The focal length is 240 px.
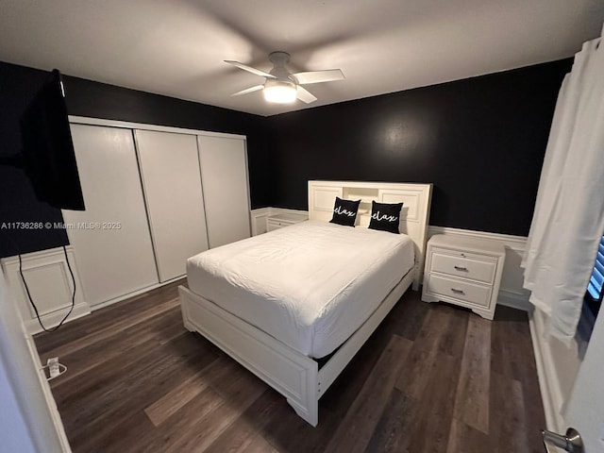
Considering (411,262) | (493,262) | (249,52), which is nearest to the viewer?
(249,52)

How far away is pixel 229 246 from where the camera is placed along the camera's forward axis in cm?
235

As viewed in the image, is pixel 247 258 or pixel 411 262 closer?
pixel 247 258

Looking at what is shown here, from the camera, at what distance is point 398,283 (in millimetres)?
2463

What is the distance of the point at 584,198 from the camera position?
103 cm

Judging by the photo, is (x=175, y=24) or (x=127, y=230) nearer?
(x=175, y=24)

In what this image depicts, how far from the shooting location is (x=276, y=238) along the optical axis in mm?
2650

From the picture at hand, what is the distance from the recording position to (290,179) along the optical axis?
168 inches

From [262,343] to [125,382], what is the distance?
1.09 m

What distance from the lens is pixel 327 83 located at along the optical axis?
2656 millimetres

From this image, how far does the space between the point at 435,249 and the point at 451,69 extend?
1739mm

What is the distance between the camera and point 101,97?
251cm

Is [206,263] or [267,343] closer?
[267,343]

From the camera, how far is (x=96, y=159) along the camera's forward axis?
251 centimetres

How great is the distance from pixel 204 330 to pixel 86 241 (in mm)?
1664

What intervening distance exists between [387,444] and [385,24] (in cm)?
250

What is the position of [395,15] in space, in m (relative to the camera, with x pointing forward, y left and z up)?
(1.48, -0.57, 1.28)

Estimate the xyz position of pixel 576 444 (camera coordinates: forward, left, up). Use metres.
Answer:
(0.49, -0.55, -0.44)

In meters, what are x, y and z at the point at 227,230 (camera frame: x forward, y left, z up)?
(3.95, 1.20, -0.07)

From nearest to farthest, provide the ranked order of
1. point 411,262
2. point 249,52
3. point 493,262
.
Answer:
point 249,52 < point 493,262 < point 411,262

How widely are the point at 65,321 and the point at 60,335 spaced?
0.24 m

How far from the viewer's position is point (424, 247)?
286 centimetres

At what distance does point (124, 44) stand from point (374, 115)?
8.67 feet
